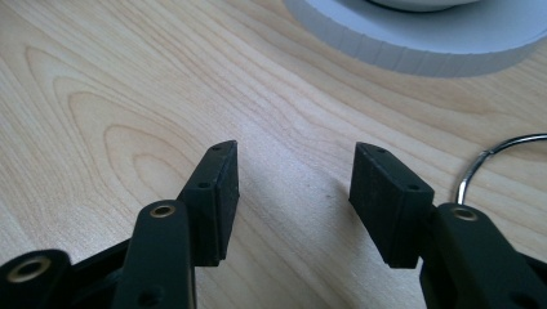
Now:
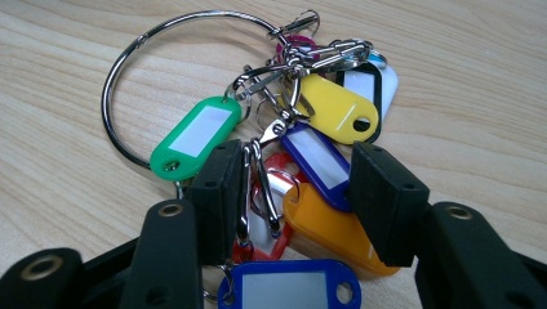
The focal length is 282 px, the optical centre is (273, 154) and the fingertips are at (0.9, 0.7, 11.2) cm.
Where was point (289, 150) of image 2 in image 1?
out of view
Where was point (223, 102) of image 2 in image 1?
out of view
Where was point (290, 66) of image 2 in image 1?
out of view
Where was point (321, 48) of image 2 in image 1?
out of view
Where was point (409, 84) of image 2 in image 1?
out of view
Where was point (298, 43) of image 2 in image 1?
out of view
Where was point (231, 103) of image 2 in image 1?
out of view
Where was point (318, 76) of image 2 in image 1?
out of view
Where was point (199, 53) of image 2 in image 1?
[541, 176]
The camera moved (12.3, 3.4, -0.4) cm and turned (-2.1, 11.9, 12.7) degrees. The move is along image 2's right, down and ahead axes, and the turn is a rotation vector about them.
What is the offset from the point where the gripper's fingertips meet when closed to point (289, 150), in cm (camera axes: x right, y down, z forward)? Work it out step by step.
Match in image 1: out of view, so can't triangulate
Estimated depth ~ 11.1 cm
Right of the camera = (x - centre x) * depth / focal length = (289 - 273) * 11.1 / 282 = 0.6 cm
Down from the camera = (y - centre y) * depth / focal length = (150 - 154) * 11.1 / 282 = -0.2 cm
Offset = (right, down, depth) - fingertips = (0.6, -0.2, 11.1) - (0.9, 0.7, 11.2) = (-0.3, -0.9, -0.1) cm
Would closing now pinch that exact spot? yes
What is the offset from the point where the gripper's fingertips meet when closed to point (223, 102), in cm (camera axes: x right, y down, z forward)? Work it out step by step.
Match in image 1: out of view, so can't triangulate
Estimated depth ~ 12.1 cm
Right of the camera = (x - centre x) * depth / focal length = (223 - 273) * 12.1 / 282 = -2.1 cm
Down from the camera = (y - centre y) * depth / focal length = (102 - 154) * 12.1 / 282 = -2.2 cm
Offset = (right, down, depth) - fingertips = (-2.1, -2.2, 12.1) - (0.9, 0.7, 11.2) = (-3.0, -2.9, 0.9) cm
Would closing now pinch that exact spot? no
